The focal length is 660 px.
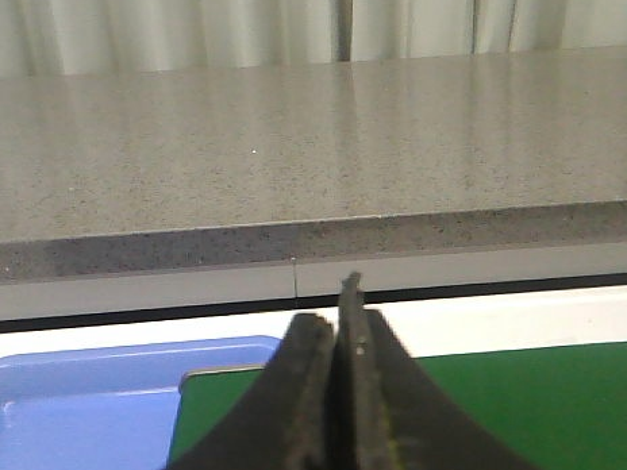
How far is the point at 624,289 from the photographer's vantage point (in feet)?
2.112

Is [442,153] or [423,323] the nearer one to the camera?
[423,323]

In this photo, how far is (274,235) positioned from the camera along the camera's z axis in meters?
0.608

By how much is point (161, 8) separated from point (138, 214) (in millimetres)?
621

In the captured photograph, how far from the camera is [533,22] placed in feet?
3.967

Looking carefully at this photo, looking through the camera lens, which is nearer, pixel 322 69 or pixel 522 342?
pixel 522 342

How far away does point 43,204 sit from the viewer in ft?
2.171

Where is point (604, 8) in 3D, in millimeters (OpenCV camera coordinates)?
(543, -422, 1207)

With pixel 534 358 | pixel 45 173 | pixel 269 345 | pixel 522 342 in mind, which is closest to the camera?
pixel 534 358

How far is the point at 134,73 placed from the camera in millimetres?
1165

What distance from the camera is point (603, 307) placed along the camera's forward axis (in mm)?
623

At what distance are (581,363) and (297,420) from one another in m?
0.410

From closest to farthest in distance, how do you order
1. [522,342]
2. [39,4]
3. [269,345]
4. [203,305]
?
[269,345] → [522,342] → [203,305] → [39,4]

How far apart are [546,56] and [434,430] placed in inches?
47.07

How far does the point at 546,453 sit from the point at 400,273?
27.9cm

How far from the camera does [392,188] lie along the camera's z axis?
0.663 m

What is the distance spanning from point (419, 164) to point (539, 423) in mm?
380

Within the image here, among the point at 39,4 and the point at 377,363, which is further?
the point at 39,4

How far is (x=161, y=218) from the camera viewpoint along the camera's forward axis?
621 mm

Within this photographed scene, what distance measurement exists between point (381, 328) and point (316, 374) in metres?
0.016

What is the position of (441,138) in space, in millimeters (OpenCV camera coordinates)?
(156, -118, 797)

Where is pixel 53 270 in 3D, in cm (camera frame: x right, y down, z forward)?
(-23.4, 3.2, 61.1)

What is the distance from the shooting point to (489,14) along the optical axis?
1200 mm
